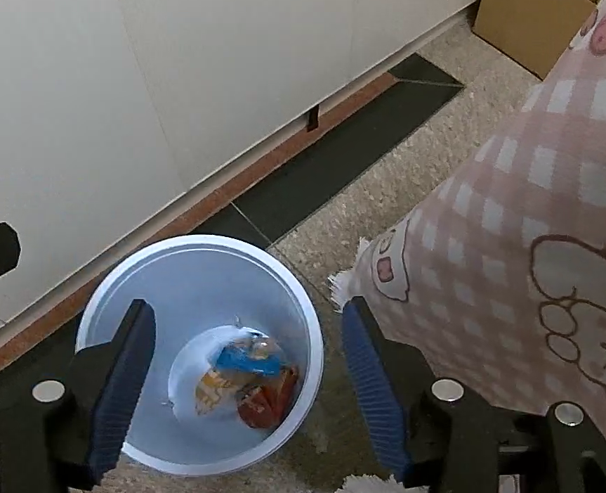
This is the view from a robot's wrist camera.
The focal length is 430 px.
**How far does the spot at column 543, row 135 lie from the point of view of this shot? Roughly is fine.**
5 in.

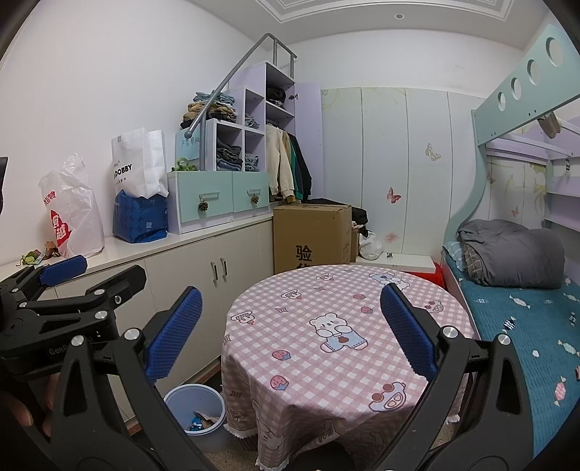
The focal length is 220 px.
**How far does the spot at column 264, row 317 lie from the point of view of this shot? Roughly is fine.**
18 in.

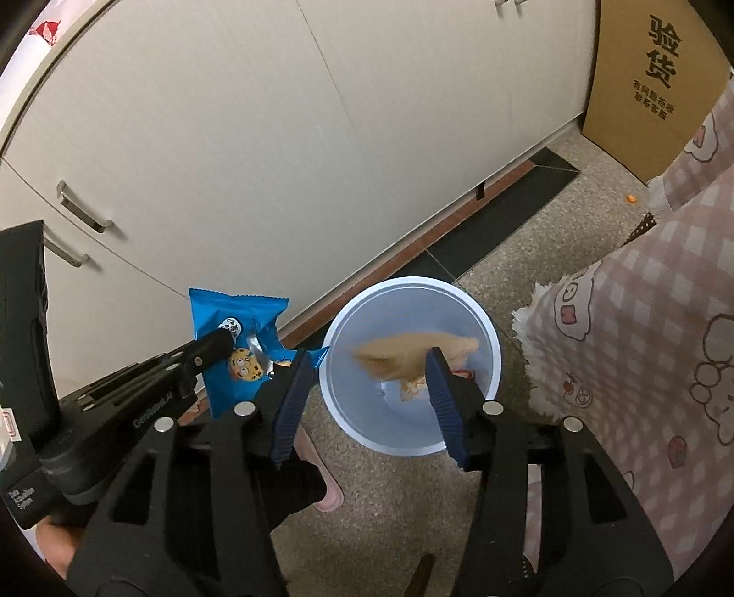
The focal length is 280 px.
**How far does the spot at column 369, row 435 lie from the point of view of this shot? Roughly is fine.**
13 in.

